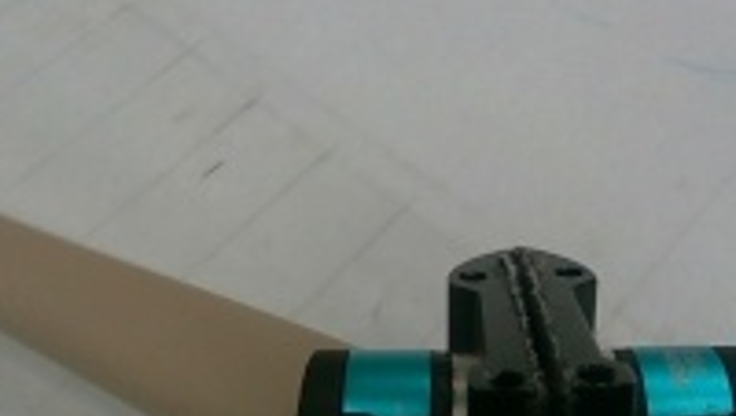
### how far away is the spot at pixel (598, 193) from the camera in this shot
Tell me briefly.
14.2 cm, roughly.

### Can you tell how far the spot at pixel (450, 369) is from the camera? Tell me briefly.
Somewhere near 8.1 cm.

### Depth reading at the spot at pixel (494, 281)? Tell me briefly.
Looks like 9.3 cm.

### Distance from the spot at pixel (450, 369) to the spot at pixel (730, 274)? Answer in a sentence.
They're about 7.2 cm apart.

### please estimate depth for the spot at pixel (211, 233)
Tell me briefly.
Around 14.3 cm.

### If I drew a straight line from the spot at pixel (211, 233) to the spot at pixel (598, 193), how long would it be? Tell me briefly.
Best guess: 6.9 cm.

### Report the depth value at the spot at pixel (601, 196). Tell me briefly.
14.1 cm from the camera.

